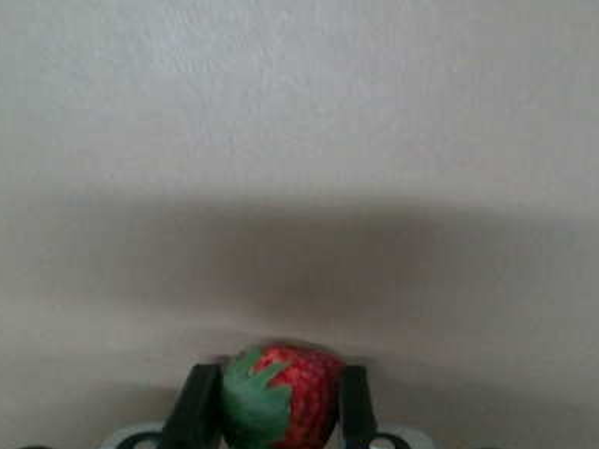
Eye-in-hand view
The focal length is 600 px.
Looking at this photo, what's the depth of the strawberry at (279, 408)?
14.1 cm.
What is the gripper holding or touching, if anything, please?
A strawberry
I need to know which of the spot at (541, 291) and the spot at (273, 428) is farther from the camera.
The spot at (541, 291).
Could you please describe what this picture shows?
A red strawberry with green leaves sits between two black gripper fingers, above a plain greyish-beige surface with a soft shadow across it.
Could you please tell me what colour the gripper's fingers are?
The gripper's fingers are black.
